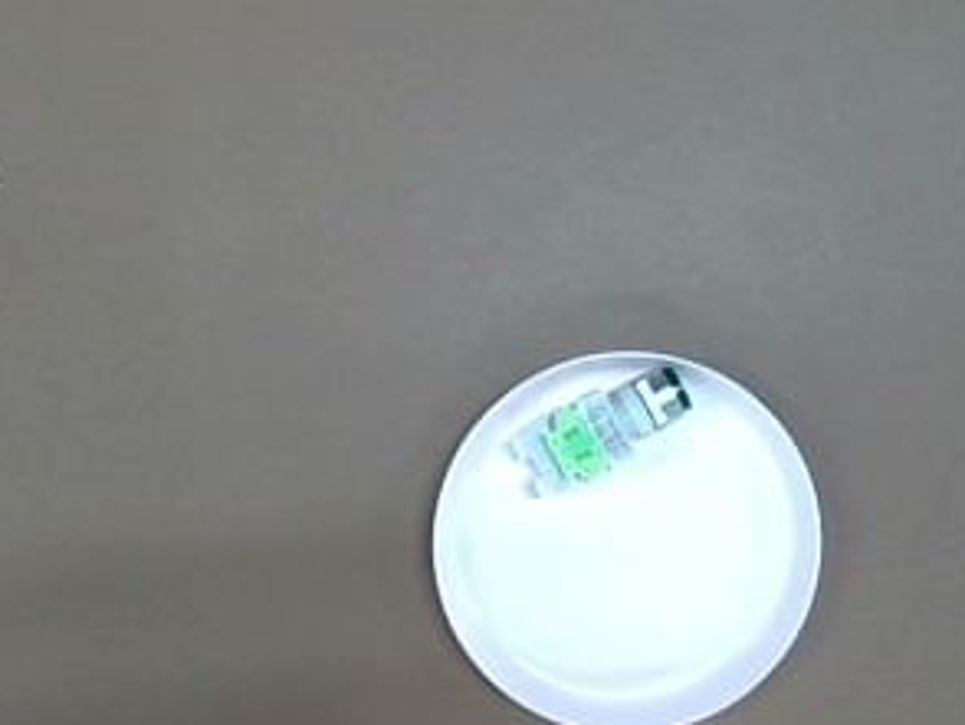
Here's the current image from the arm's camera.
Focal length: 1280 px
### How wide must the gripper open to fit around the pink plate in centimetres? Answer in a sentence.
The pink plate has a width of 18.5 cm.

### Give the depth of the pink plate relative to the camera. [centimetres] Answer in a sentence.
The pink plate sits 62.1 cm from the camera.

